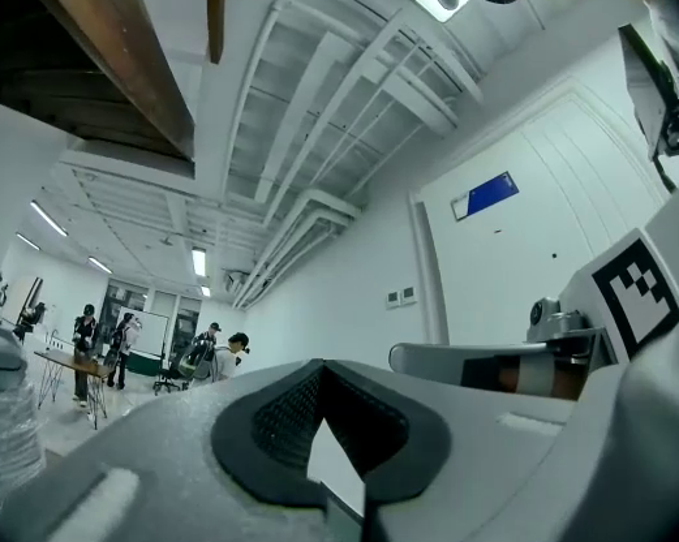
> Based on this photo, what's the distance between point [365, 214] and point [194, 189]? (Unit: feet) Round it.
5ft
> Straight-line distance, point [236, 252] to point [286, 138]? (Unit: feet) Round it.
7ft
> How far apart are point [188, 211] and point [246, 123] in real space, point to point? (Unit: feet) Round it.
5ft
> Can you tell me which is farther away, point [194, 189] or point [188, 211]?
Point [188, 211]
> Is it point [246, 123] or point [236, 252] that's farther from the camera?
Point [236, 252]
